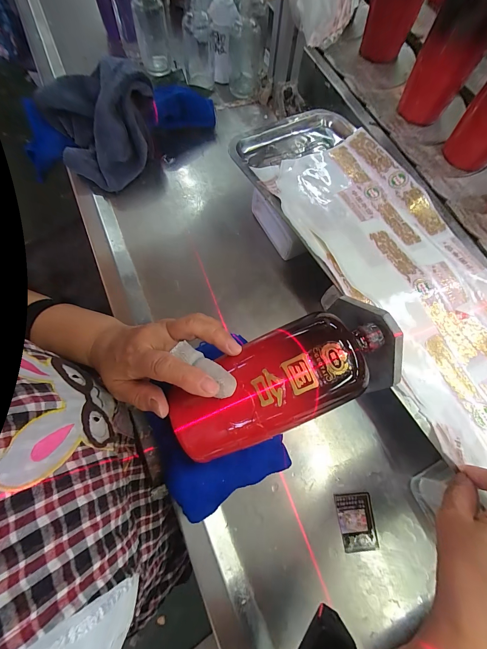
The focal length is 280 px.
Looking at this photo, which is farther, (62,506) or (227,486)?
(227,486)

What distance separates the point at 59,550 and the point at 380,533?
300 millimetres

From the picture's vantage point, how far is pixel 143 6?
0.43m

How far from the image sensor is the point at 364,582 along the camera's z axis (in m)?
0.28

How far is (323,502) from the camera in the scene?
0.30 meters

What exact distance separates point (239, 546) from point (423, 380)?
25.8 centimetres

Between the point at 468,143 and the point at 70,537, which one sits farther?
the point at 468,143

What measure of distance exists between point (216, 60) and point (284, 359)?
0.56m

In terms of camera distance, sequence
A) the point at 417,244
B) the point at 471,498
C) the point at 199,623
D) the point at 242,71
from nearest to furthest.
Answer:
the point at 471,498 < the point at 417,244 < the point at 242,71 < the point at 199,623

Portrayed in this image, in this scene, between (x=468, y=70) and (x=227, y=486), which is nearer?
(x=227, y=486)

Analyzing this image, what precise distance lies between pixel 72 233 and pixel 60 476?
1208 millimetres

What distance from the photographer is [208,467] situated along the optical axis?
0.26m

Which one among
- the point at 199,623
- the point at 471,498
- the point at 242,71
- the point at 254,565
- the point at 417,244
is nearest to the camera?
the point at 471,498

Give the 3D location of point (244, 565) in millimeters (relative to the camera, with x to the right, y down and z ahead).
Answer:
(1, 244, 281)

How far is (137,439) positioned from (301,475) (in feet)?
0.60

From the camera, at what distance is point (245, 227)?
418mm

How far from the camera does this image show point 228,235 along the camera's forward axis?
16.28 inches

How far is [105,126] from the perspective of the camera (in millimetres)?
382

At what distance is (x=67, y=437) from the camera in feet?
0.68

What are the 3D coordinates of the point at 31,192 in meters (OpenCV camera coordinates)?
(-0.917, -0.573, 1.203)

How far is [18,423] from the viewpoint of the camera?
176mm

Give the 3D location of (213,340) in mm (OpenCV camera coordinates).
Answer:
(-26, 13, 237)

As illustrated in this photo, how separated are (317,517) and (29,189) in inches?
61.41
